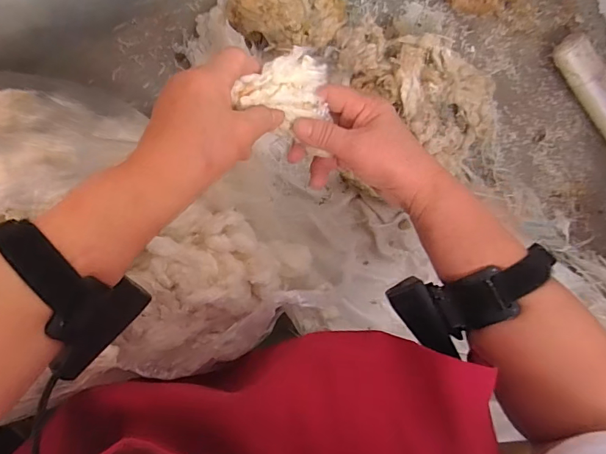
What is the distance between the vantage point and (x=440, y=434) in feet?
0.703

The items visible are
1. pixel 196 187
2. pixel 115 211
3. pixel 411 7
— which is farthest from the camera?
pixel 411 7

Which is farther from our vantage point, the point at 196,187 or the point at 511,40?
the point at 511,40

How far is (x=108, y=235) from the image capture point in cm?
23.4

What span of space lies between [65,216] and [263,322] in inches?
6.51

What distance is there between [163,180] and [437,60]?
1.267 feet

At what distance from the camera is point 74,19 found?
46.2cm

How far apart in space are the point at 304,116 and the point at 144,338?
24.3 cm

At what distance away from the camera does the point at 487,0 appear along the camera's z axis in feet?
1.758

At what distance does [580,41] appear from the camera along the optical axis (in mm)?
544

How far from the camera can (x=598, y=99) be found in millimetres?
552

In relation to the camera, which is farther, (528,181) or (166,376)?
(528,181)

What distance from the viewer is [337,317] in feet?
1.889

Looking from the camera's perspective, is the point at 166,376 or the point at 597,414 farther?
the point at 166,376

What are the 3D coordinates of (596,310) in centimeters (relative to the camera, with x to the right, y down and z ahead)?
(29.5, 8.3, 44.3)

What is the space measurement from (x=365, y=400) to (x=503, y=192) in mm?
394

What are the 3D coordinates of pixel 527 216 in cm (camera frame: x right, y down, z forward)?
(27.5, -1.4, 53.1)

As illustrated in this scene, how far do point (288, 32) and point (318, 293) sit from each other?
30.9 centimetres

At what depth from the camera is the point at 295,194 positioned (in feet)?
1.869

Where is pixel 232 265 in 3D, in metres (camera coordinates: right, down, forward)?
(-0.060, 0.032, 0.370)

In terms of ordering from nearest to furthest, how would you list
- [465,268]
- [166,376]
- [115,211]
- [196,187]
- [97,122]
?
[115,211], [196,187], [465,268], [166,376], [97,122]

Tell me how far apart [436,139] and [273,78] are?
11.49 inches

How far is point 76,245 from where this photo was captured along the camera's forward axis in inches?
8.84
